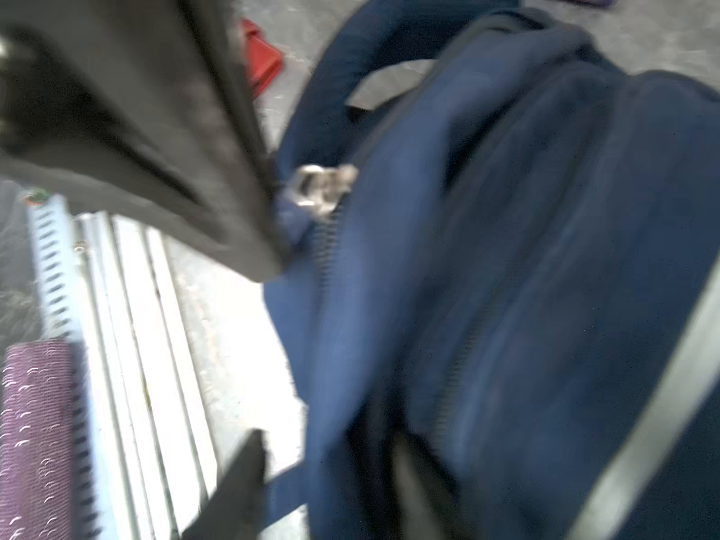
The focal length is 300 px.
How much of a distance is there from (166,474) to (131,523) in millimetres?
42

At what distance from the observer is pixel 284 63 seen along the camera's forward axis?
289 millimetres

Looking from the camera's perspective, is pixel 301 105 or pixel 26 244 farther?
pixel 26 244

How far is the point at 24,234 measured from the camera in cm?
27.1

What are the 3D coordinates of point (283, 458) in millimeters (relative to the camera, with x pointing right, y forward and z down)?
(-58, 222, 133)

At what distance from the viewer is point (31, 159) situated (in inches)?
2.08

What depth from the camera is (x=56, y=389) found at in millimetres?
221

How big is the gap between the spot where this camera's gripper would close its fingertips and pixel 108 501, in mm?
260

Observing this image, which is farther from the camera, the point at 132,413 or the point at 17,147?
the point at 132,413

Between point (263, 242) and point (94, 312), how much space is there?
11.18 inches

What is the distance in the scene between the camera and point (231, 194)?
63 millimetres

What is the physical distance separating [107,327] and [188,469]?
5.39 inches

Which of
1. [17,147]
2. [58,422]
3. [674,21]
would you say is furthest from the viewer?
[674,21]

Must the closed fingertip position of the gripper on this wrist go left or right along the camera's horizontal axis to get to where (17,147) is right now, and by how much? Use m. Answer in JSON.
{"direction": "left", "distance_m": 0.054}

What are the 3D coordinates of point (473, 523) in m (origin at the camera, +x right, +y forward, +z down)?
(0.028, 0.080, 0.060)

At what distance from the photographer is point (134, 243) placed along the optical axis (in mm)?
263

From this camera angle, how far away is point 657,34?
26.7cm

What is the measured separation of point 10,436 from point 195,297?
157mm

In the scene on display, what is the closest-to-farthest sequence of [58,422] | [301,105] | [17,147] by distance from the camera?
[17,147]
[301,105]
[58,422]

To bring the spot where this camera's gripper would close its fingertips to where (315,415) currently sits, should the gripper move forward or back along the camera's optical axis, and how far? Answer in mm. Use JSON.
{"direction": "back", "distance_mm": 22}

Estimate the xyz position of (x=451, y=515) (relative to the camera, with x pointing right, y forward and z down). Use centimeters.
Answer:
(1.8, 6.3, 4.6)

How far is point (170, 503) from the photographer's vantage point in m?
0.22

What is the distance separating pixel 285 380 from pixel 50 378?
19.0 cm

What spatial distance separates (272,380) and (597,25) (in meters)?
0.38

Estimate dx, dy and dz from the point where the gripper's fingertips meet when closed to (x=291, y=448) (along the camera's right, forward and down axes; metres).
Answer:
(-0.041, 0.129, 0.075)

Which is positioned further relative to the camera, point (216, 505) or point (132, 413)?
point (132, 413)

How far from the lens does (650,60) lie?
26.3 cm
